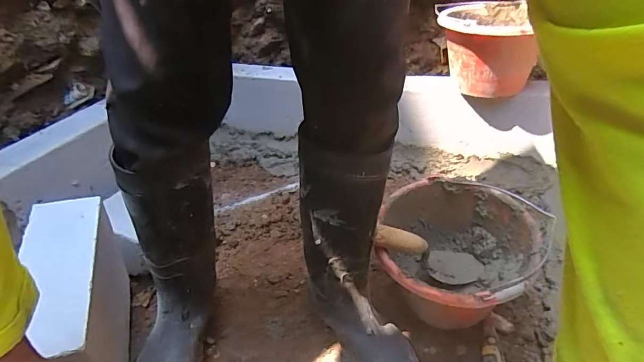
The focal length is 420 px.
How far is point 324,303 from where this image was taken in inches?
25.94

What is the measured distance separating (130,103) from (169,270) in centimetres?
26.2

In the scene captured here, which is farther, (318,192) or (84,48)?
(84,48)

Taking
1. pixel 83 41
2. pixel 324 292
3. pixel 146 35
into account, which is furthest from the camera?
pixel 83 41

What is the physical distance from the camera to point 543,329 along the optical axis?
2.242 feet

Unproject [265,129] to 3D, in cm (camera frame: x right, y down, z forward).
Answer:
(-16.5, -14.9, 121.6)

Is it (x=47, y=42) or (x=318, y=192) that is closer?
(x=318, y=192)

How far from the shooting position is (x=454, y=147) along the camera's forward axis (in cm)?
106.9

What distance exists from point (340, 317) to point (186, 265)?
245 millimetres

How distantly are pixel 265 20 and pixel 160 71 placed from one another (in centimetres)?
89.4

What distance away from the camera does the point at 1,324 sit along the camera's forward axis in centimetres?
32.7

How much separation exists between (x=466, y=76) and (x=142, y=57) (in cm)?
73.6

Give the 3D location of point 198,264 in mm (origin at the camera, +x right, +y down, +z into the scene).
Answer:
(-189, 128, 640)

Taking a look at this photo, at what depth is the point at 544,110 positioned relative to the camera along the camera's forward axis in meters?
0.93

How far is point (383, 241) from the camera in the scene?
614mm

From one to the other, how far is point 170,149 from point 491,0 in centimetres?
90.4

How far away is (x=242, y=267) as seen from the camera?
864 millimetres

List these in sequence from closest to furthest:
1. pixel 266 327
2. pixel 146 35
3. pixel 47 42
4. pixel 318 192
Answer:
pixel 146 35 < pixel 318 192 < pixel 266 327 < pixel 47 42

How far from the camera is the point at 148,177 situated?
50.5 cm

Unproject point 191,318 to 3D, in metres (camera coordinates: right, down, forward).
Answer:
(-0.208, 0.218, 0.662)

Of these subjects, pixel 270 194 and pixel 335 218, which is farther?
pixel 270 194

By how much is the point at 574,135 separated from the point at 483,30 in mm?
741

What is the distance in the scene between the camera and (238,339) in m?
0.72
